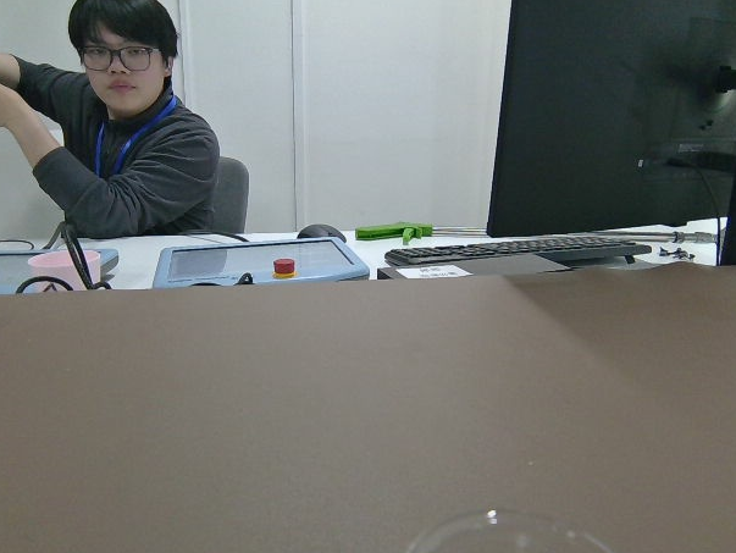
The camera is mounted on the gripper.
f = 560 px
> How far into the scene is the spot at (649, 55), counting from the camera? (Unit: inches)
22.2
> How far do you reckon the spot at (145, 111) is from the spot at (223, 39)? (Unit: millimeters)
1083
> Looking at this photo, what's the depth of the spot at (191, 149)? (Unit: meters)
1.225
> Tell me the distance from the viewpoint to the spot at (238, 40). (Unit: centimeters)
217.3
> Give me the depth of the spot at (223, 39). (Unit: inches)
85.1
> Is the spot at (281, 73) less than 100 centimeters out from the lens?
No.
